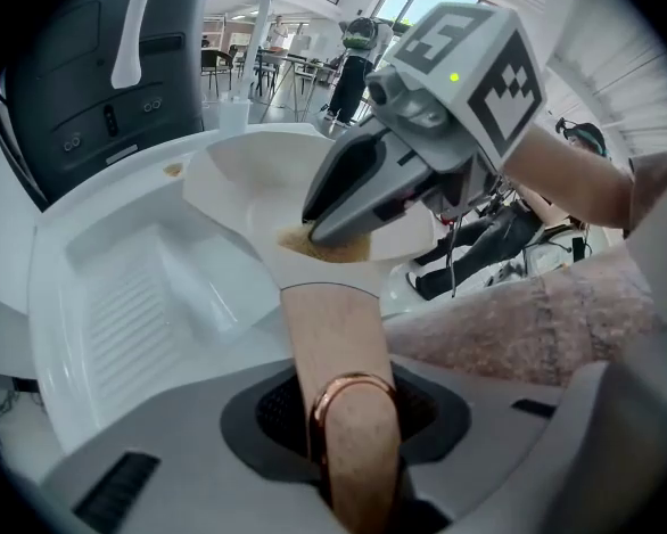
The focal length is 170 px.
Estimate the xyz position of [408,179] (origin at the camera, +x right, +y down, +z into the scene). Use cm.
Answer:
(4.1, -5.0, 8.6)

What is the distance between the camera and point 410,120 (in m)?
0.081

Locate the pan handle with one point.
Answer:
(336,356)

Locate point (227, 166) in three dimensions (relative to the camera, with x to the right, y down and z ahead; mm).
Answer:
(-141, -131, 190)

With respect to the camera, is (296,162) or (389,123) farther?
(296,162)

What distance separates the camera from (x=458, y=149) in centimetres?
6.5

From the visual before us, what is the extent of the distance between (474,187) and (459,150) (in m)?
0.031

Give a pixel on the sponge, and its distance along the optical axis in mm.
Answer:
(328, 249), 148 mm

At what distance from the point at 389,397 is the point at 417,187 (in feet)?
0.387

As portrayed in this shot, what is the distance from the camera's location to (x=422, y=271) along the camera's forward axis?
5.054 ft

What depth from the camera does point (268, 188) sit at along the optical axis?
24.6 centimetres

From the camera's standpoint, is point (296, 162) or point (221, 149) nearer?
point (221, 149)

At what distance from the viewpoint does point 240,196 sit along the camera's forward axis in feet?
0.707

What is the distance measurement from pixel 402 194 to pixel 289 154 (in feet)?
0.767

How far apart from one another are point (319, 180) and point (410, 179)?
8.6cm

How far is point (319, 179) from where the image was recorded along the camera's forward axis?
145 mm

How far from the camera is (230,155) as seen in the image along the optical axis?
18.8cm

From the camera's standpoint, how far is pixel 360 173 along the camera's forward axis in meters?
0.143

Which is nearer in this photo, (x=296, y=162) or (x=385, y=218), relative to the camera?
(x=385, y=218)
